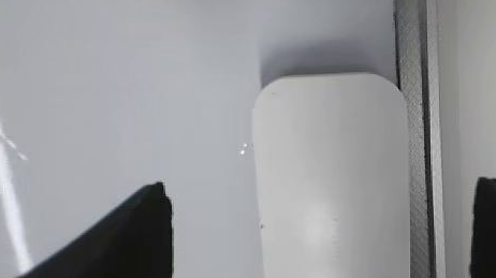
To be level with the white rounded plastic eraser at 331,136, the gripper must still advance 0.090 metres.
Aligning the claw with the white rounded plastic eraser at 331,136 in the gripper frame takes 0.006 metres right and 0.027 metres down.
